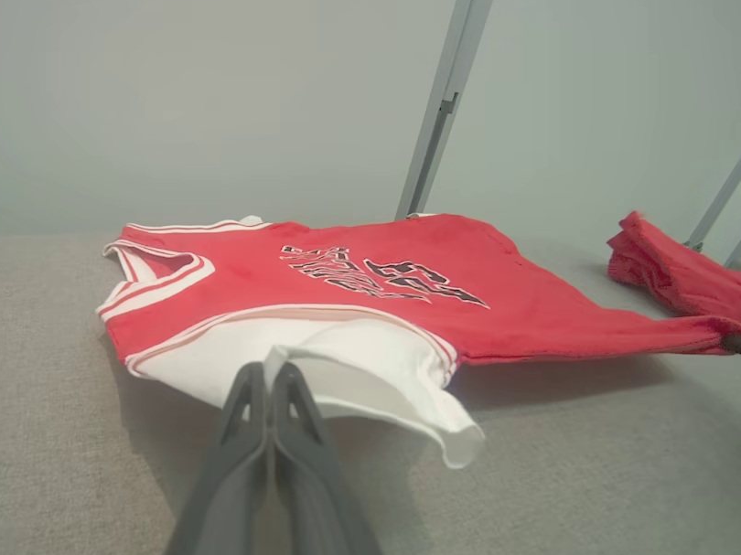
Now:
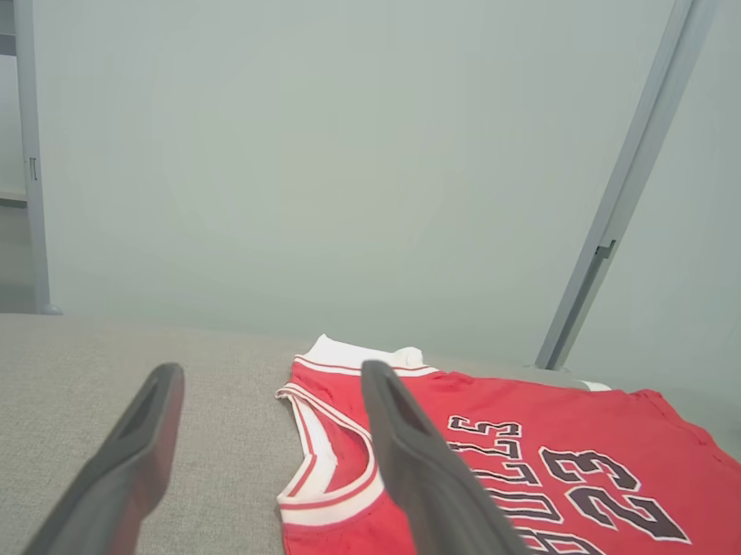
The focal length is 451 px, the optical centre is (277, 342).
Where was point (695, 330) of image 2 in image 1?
[530, 182]
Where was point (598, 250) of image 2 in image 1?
[442, 105]
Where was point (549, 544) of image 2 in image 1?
hidden
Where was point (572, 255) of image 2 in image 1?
[420, 112]
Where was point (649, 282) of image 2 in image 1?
[490, 137]
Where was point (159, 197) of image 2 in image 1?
out of view
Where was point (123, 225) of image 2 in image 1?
out of view
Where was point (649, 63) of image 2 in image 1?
out of view
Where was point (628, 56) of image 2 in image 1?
out of view
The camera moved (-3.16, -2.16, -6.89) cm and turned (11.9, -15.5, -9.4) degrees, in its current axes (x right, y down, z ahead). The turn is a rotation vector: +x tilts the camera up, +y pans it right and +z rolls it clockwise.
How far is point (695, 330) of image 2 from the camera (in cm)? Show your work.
Match in image 1: (530, 182)
Lens distortion: too large to triangulate
Depth by eye ≈ 85.6 cm
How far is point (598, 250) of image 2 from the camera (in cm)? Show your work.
Match in image 1: (442, 105)
Lens distortion: too large to triangulate
Depth by eye ≈ 79.4 cm
